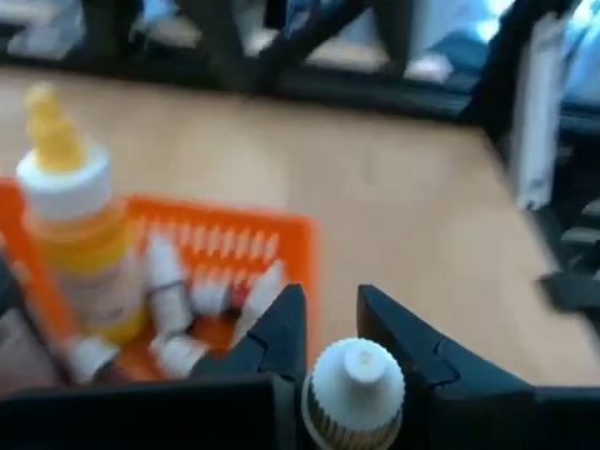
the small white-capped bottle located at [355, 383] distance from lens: 2.2 inches
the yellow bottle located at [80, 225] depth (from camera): 5.4 inches
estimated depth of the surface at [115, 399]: 1.4 inches
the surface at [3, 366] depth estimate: 5.1 inches
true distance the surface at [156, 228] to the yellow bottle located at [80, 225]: 2.2 inches
